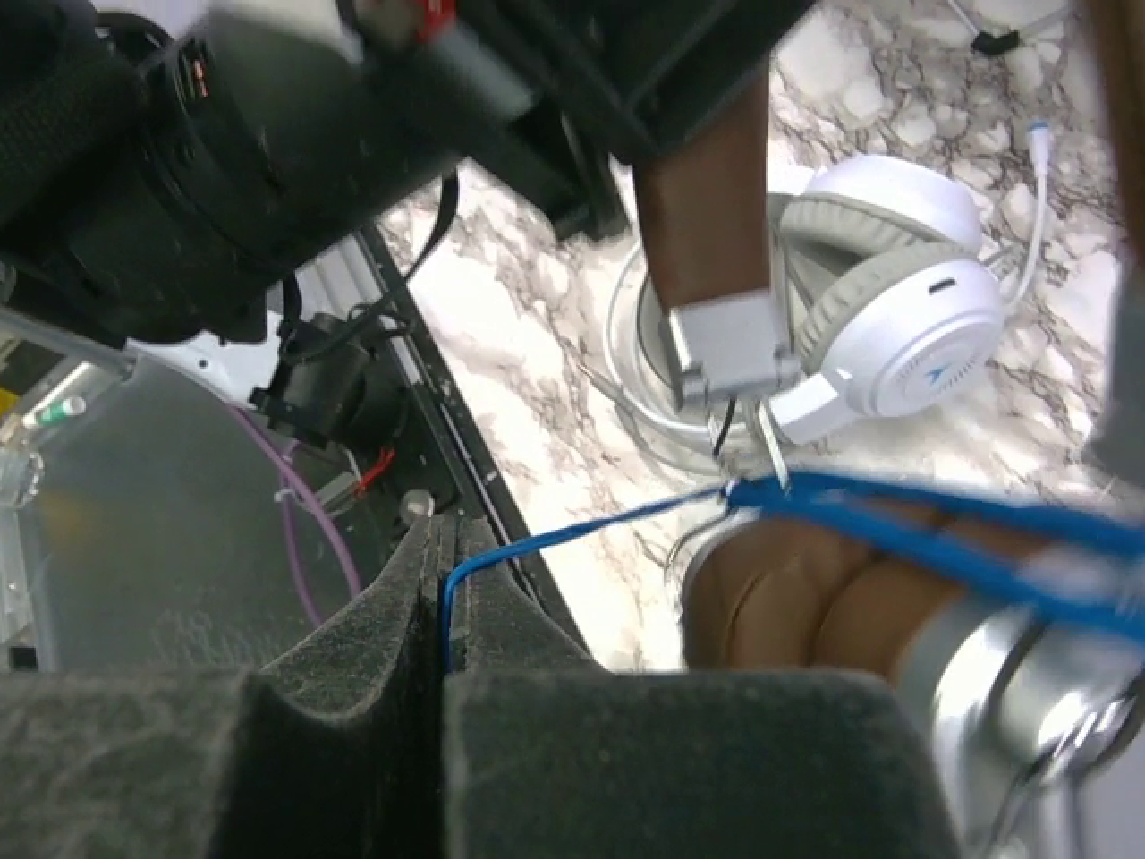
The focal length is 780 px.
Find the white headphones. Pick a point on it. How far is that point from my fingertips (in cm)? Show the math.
Where the fingertips would meet: at (458, 533), depth: about 14.9 cm
White headphones: at (895, 296), depth: about 38.2 cm
Ahead = object depth - fingertip depth = 38.2 - 14.9 = 23.3 cm
Right of the fingertips: about 20.8 cm
Down from the fingertips: about -8.7 cm
Distance = sqrt(ahead^2 + right^2 + down^2) = sqrt(23.3^2 + 20.8^2 + (-8.7)^2) = 32.4 cm
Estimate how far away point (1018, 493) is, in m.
0.420
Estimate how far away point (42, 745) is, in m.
0.031
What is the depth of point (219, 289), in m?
0.186
